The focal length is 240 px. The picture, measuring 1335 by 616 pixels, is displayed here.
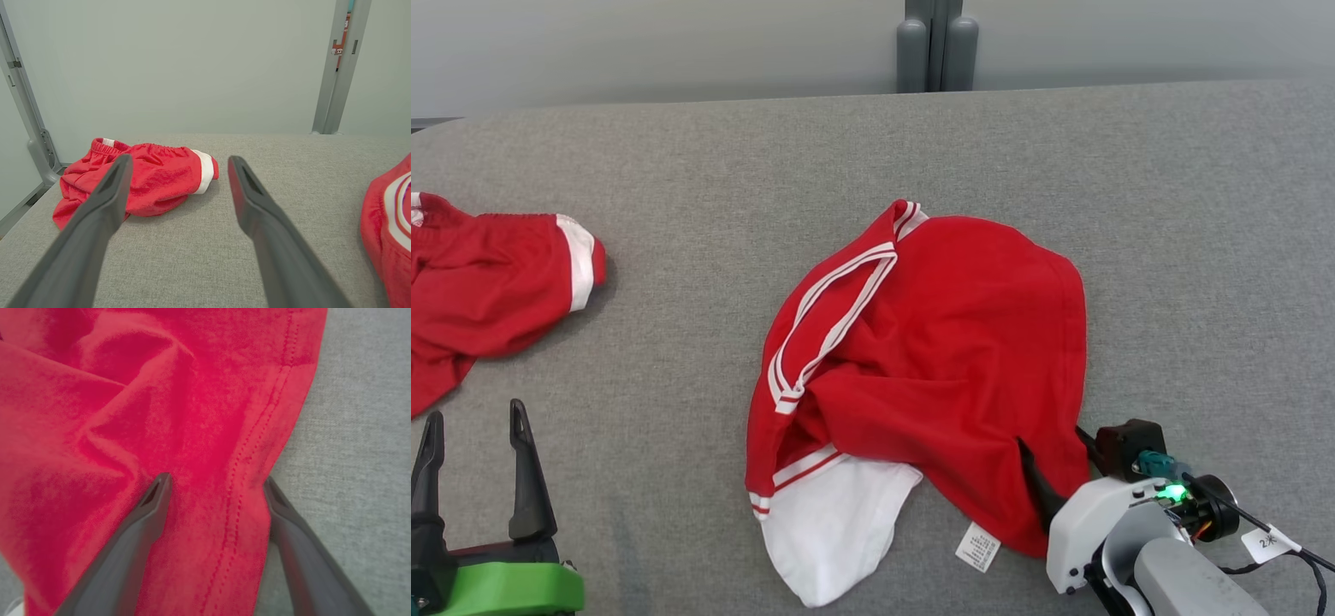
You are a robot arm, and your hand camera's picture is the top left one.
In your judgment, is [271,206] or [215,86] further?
[215,86]

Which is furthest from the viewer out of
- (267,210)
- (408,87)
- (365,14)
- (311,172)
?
(408,87)

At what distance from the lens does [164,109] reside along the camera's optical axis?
2.497 ft

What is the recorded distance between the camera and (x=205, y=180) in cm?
27.9

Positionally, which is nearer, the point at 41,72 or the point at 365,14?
the point at 365,14

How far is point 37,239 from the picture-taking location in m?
0.253

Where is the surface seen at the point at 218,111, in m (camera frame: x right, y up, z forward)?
(0.038, 0.135, 0.753)

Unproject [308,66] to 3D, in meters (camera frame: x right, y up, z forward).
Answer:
(0.275, 0.238, 0.678)

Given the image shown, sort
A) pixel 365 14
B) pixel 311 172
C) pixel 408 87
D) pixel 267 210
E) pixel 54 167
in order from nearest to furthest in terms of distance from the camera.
pixel 267 210 → pixel 311 172 → pixel 365 14 → pixel 408 87 → pixel 54 167

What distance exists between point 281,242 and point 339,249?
0.208 meters

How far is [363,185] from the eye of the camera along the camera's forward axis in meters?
0.321

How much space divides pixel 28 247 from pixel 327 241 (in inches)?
12.69

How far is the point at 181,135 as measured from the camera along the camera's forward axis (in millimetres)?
473

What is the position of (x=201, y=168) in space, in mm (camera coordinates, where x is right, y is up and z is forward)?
(-5, -18, 283)

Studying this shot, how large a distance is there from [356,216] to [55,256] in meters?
0.298

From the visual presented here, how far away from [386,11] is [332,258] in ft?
2.162

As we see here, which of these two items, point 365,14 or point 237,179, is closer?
point 237,179

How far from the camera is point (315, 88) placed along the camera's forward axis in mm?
706

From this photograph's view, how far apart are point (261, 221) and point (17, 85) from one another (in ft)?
2.985

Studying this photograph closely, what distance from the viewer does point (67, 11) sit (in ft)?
2.048

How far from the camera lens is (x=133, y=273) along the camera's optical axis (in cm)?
21.7

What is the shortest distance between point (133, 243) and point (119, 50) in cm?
62.2

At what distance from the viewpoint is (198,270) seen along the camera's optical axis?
0.221 m
